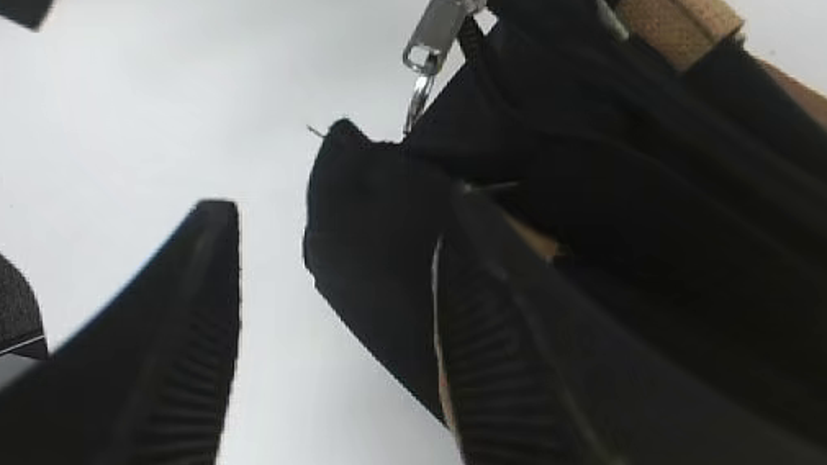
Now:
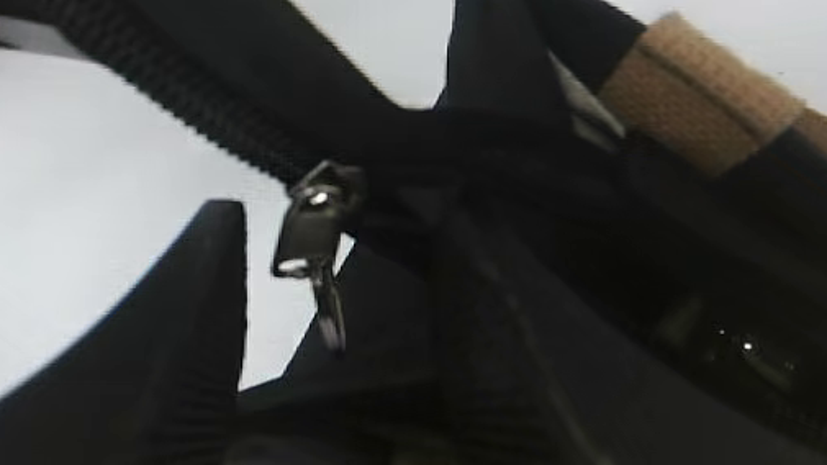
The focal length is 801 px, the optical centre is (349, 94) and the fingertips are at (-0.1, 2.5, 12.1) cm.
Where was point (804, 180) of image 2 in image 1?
[735, 69]
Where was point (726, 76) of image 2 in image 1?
out of view
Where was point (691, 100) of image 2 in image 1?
[674, 14]
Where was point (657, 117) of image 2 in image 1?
[651, 26]
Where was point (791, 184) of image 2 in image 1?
[727, 70]
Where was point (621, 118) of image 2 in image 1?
[628, 27]
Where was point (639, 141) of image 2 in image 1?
[639, 43]
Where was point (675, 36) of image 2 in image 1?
out of view
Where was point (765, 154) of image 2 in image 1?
[714, 50]
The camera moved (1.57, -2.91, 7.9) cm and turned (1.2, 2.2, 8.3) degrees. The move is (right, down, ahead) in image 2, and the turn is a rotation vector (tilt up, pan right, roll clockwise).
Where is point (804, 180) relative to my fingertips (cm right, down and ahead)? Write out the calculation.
Match in image 1: (735, 69)
Lens distortion: small
Corrected for the turn = (735, 69) rotated by (-1.2, -2.2, -8.3) degrees = (691, 34)
Disparity in y = 34 - 180 = -146 px
Pixels from centre = 34 - 94 = -60 px
Depth = (focal length × move down - pixels from centre × move ahead) / disparity = (801 × (-2.91) - (-60) × 7.9) / (-146) = (-2330.91 - (-474)) / (-146) = -1856.91 / (-146) = 12.7 cm
Right of the camera = (x - centre x) × depth / focal length = (804 - 349) × 12.7 / 801 = 7.2 cm
Down from the camera = (y - centre y) × depth / focal length = (180 - 94) × 12.7 / 801 = 1.4 cm
Offset = (right, down, depth) - fingertips = (7.2, 1.4, 12.7) - (-0.1, 2.5, 12.1) = (7.3, -1.1, 0.6) cm
Between the fingers? no
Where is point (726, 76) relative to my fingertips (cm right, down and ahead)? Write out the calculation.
Match in image 1: out of view, so can't triangulate
Depth by eye ≈ 12.7 cm
Right of the camera = (x - centre x) × depth / focal length = (726 - 349) × 12.7 / 801 = 6.0 cm
Down from the camera = (y - centre y) × depth / focal length = (76 - 94) × 12.7 / 801 = -0.3 cm
Offset = (right, down, depth) - fingertips = (6.0, -0.3, 12.7) - (-0.1, 2.5, 12.1) = (6.1, -2.8, 0.6) cm
Between the fingers? no
